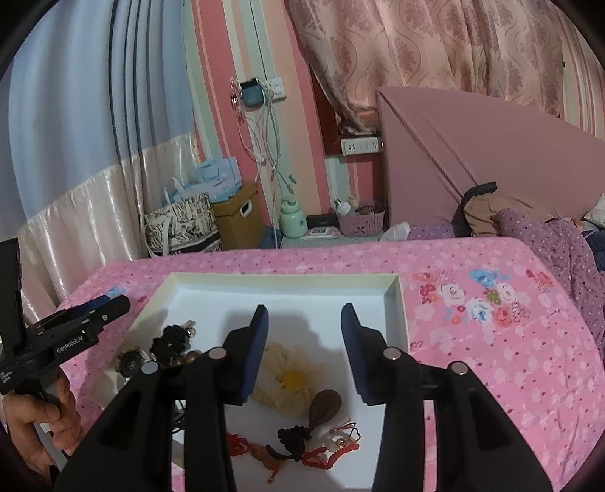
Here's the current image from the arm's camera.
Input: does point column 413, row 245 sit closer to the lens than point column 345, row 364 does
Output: no
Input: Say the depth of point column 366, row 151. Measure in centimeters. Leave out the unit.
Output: 81.2
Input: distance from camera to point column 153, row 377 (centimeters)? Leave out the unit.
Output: 5.6
